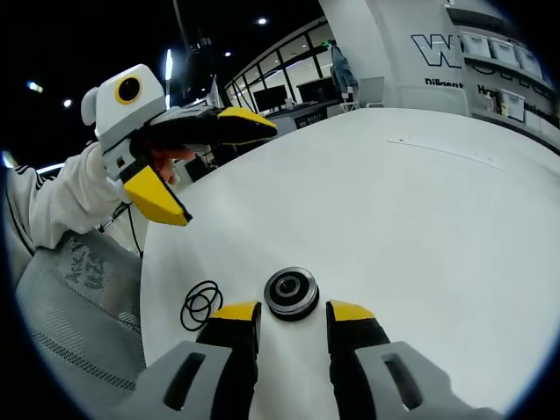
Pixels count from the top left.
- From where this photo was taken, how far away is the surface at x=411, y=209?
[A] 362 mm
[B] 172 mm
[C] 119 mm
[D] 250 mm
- B
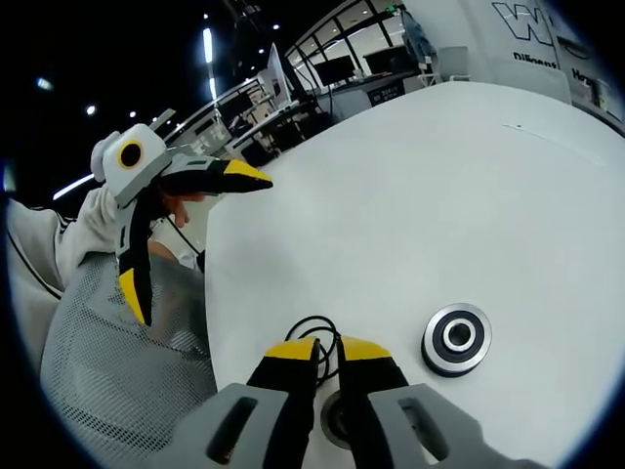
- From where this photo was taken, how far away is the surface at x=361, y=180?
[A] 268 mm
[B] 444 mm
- A
